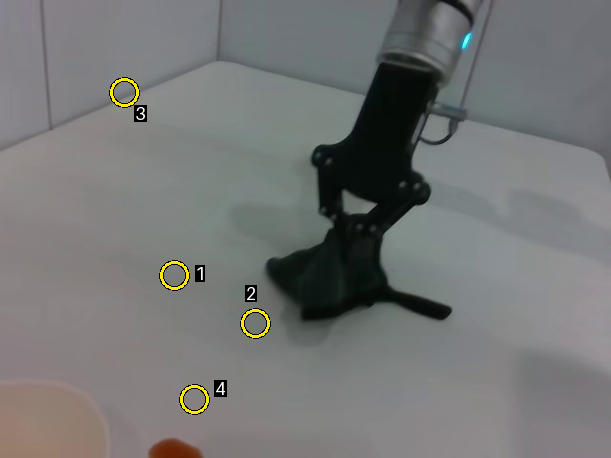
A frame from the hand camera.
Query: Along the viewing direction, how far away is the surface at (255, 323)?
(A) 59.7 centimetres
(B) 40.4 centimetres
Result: B
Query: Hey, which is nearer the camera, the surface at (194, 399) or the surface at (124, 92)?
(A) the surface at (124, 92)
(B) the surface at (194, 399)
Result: B
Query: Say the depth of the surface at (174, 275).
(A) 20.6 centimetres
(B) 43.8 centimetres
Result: B
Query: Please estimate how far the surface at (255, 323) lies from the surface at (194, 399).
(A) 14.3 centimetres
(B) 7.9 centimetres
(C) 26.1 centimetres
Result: B
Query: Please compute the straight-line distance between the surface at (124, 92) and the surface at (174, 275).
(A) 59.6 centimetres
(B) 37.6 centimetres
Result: B
